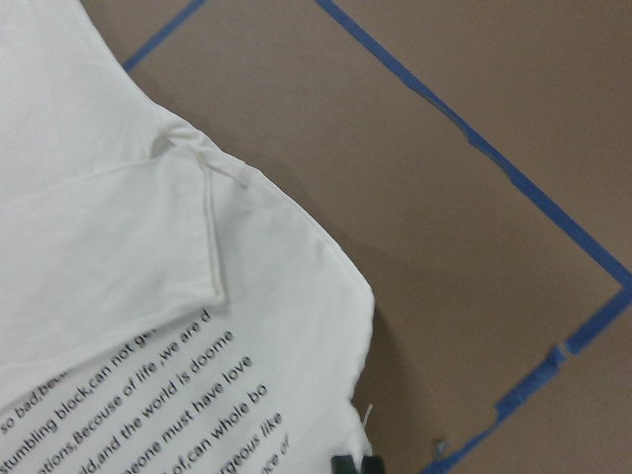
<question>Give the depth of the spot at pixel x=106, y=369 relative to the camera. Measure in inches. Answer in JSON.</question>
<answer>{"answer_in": 12.0}</answer>
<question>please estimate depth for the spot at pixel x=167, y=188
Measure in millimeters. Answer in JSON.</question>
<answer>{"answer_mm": 326}</answer>
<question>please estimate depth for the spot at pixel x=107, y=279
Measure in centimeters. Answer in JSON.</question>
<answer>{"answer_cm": 31.8}</answer>
